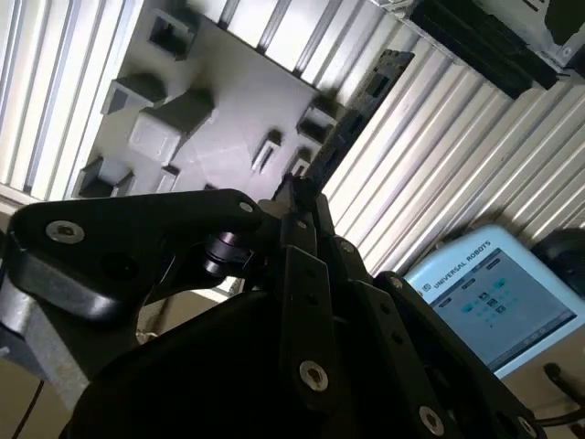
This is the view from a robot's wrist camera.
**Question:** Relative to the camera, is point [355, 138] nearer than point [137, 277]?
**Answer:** No

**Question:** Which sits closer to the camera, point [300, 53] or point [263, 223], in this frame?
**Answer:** point [263, 223]

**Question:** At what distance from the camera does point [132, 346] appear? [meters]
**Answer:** 0.067

